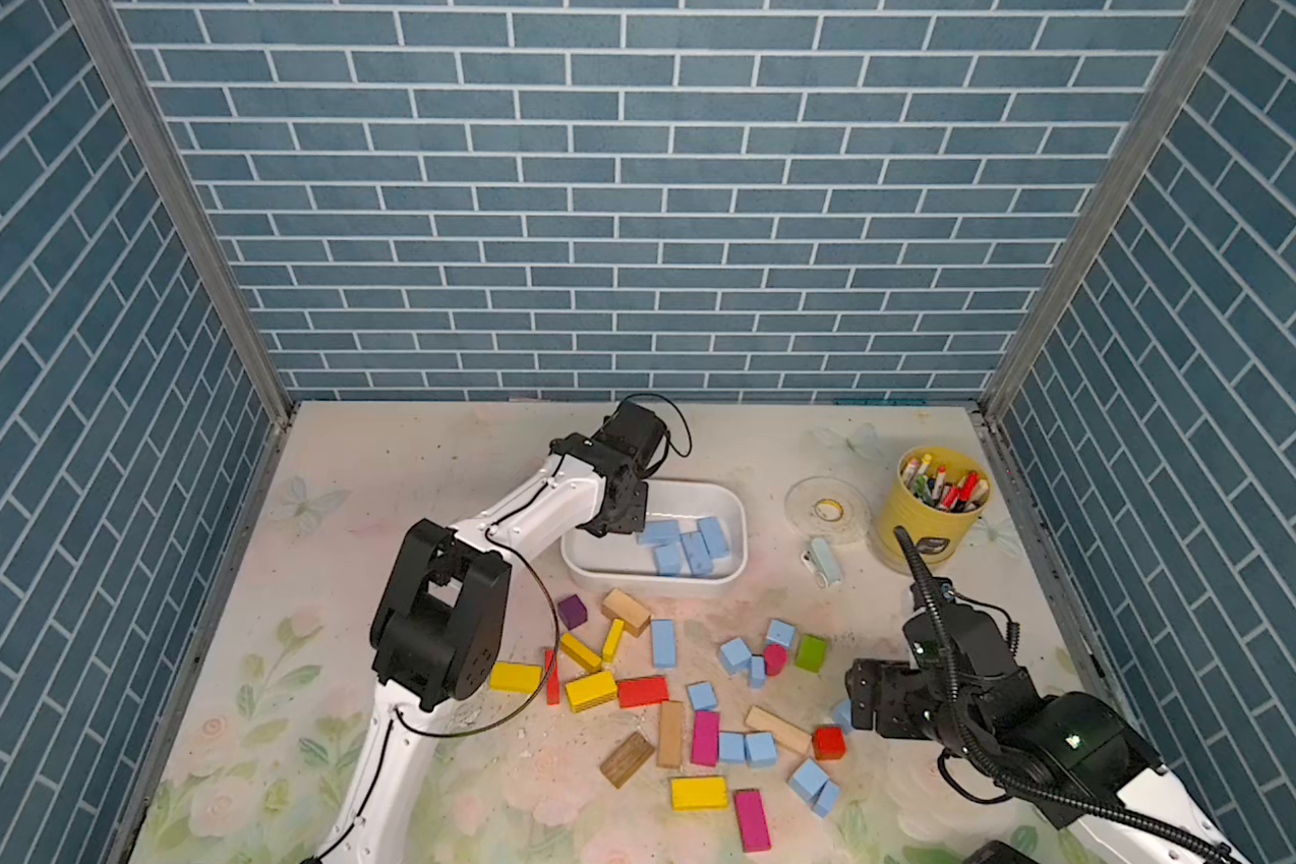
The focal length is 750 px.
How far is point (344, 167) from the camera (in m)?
0.95
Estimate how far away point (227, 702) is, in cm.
91.3
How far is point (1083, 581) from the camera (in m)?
1.06
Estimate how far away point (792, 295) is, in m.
1.11
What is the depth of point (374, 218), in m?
1.01
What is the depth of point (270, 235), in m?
1.03
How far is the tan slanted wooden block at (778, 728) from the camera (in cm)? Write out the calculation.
Actual size ≈ 8.4 cm
Edges: (744, 712), (812, 745)
Size in pixels = √((812 − 744)² + (745 − 712)²) = 76 px
Depth = focal length × actual size ÷ size in pixels = 750 × 8.4 ÷ 76 = 82.9 cm
